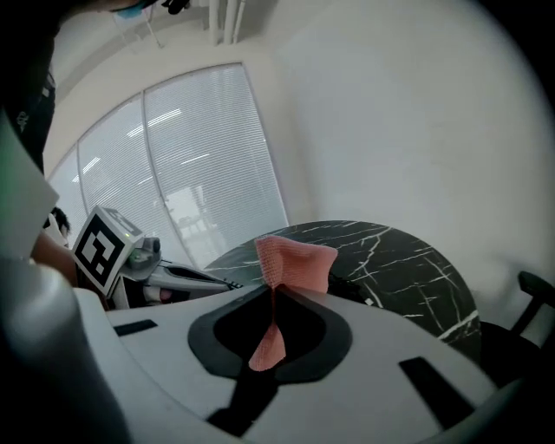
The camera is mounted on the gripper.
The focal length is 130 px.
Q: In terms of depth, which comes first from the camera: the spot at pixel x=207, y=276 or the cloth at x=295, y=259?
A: the cloth at x=295, y=259
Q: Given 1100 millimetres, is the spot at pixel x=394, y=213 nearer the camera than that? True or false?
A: true
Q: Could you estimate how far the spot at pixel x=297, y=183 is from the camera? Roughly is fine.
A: 1286 millimetres
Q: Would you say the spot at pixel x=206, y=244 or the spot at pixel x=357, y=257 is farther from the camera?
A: the spot at pixel x=206, y=244
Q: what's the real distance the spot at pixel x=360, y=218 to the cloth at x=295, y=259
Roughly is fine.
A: 911 millimetres
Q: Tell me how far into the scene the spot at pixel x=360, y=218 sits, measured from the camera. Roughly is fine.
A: 830 millimetres
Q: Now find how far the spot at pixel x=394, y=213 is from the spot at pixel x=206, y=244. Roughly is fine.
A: 1489 millimetres
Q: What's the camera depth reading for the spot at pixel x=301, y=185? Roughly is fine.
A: 1295 millimetres
